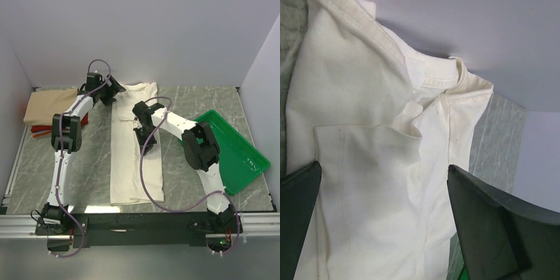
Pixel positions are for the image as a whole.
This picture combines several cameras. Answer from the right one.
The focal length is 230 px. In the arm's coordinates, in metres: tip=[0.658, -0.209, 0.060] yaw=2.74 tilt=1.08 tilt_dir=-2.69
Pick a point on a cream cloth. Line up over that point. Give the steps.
Cream cloth: at (369, 116)
Spot straight below the gripper: (346, 159)
Gap right in the picture: about 0.019 m
Gap up in the picture: about 0.032 m
Picture right, in the arm's axes = (cos(yaw), sin(yaw)) = (cos(2.74), sin(2.74)) = (-0.920, 0.391)
Picture up, in the arm's axes = (-sin(yaw), cos(yaw)) = (-0.391, -0.920)
Move = gap right * picture right + gap up * picture up = 0.019 * (-0.920, 0.391) + 0.032 * (-0.391, -0.920) = (-0.030, -0.022) m
Target = tip + move = (0.658, -0.209) + (-0.030, -0.022) = (0.628, -0.231) m
Length of the move = sqrt((-0.030)^2 + (-0.022)^2) = 0.037 m
Lined up before the move (within 0.02 m)? 0.037 >= 0.02, so no
